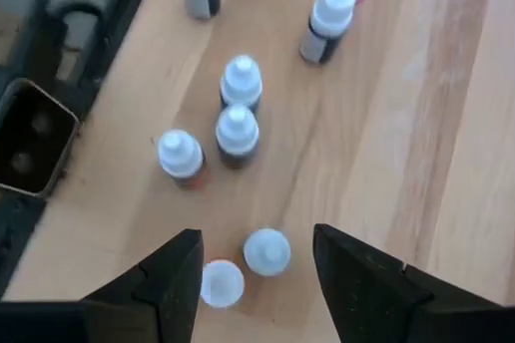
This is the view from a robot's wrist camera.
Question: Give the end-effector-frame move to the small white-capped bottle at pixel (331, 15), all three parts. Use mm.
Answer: right by 35, up by 74 and forward by 65

